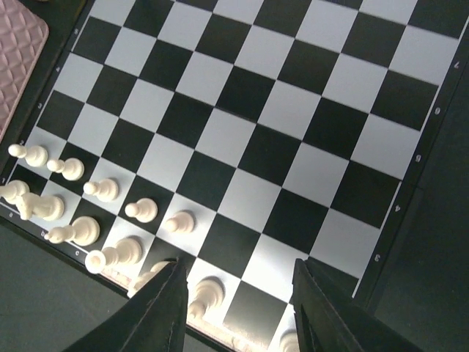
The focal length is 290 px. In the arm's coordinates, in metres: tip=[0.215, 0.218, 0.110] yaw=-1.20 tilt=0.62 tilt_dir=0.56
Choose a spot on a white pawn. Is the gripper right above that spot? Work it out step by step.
White pawn: at (105, 190)
Going straight down, the gripper lands at: (257, 250)
Offset right in the picture ≈ -0.099 m
Offset up in the picture ≈ 0.038 m
Picture right, in the arm's axes = (cos(yaw), sin(yaw)) = (cos(-1.20), sin(-1.20)) = (0.362, -0.932)
Picture up, in the arm's axes = (-sin(yaw), cos(yaw)) = (0.932, 0.362)
Move = offset right × picture right + offset up × picture up = -0.099 × (0.362, -0.932) + 0.038 × (0.932, 0.362) = (0.000, 0.106) m
Target = tip + move = (0.215, 0.218) + (0.000, 0.106) = (0.215, 0.324) m
Distance to move = √(0.000² + 0.106²) = 0.106 m
Lined up (within 0.02 m)? 0.106 ≥ 0.02, so no
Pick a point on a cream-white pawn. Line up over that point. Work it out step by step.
Cream-white pawn: at (72, 168)
Going straight down, the gripper lands at: (257, 250)
Offset right in the picture ≈ -0.127 m
Offset up in the picture ≈ 0.055 m
Picture right, in the arm's axes = (cos(yaw), sin(yaw)) = (cos(-1.20), sin(-1.20)) = (0.362, -0.932)
Picture up, in the arm's axes = (-sin(yaw), cos(yaw)) = (0.932, 0.362)
Move = offset right × picture right + offset up × picture up = -0.127 × (0.362, -0.932) + 0.055 × (0.932, 0.362) = (0.005, 0.138) m
Target = tip + move = (0.215, 0.218) + (0.005, 0.138) = (0.220, 0.356) m
Distance to move = √(0.005² + 0.138²) = 0.138 m
Lined up already (within 0.02 m)? 0.138 ≥ 0.02, so no
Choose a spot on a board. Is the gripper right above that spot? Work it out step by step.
Board: at (271, 119)
Going straight down, the gripper lands at: (257, 250)
Offset right in the picture ≈ 0.011 m
Offset up in the picture ≈ 0.084 m
Picture right, in the arm's axes = (cos(yaw), sin(yaw)) = (cos(-1.20), sin(-1.20)) = (0.362, -0.932)
Picture up, in the arm's axes = (-sin(yaw), cos(yaw)) = (0.932, 0.362)
Move = offset right × picture right + offset up × picture up = 0.011 × (0.362, -0.932) + 0.084 × (0.932, 0.362) = (0.082, 0.020) m
Target = tip + move = (0.215, 0.218) + (0.082, 0.020) = (0.297, 0.238) m
Distance to move = √(0.082² + 0.020²) = 0.084 m
Lined up (within 0.02 m)? 0.084 ≥ 0.02, so no
